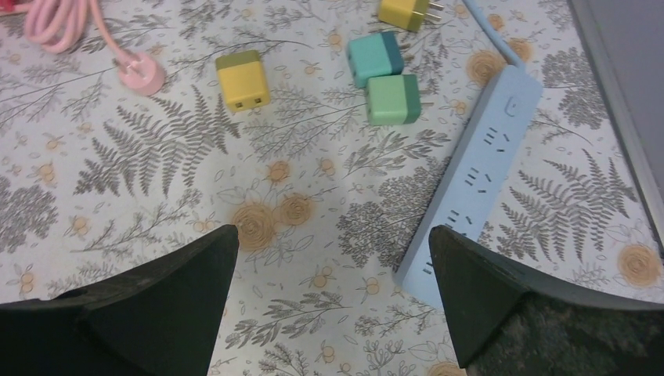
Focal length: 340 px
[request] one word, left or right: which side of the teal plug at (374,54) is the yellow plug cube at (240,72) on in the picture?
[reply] Left
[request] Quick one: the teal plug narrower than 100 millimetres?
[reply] Yes
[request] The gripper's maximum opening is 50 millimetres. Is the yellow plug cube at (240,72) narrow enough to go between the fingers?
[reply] Yes
